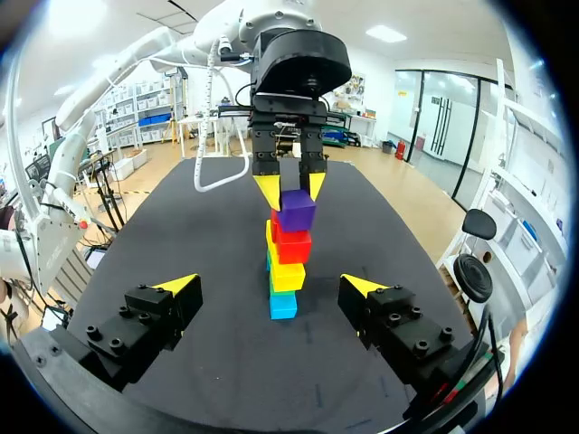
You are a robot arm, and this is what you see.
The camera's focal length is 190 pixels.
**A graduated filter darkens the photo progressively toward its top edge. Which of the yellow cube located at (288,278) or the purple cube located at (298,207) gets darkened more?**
the purple cube

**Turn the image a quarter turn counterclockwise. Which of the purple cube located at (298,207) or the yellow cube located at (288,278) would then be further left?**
the purple cube

